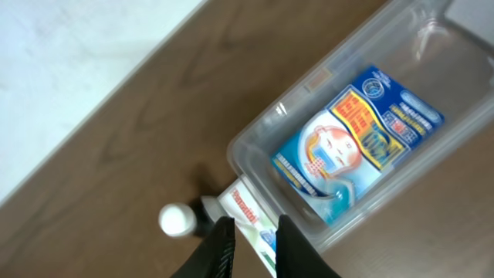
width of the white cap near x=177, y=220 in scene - 3.8 cm
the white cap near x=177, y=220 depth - 24.7 cm
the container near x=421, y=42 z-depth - 31.4 cm
